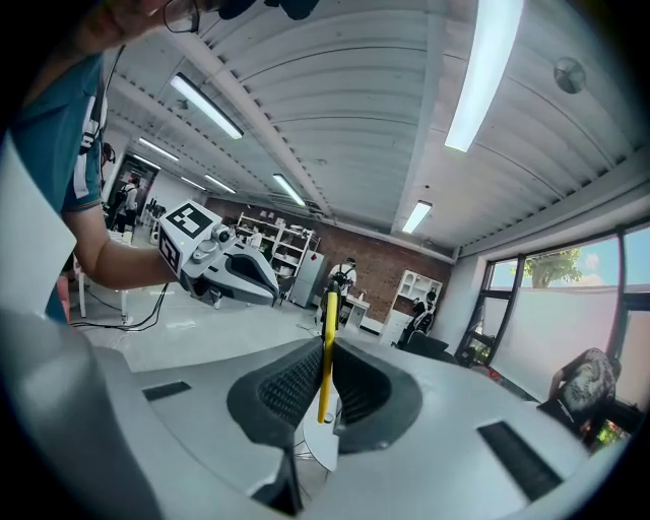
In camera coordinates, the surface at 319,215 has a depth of 5.01 metres.
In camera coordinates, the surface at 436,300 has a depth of 3.82 metres.
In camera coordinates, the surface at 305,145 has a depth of 2.29 metres.
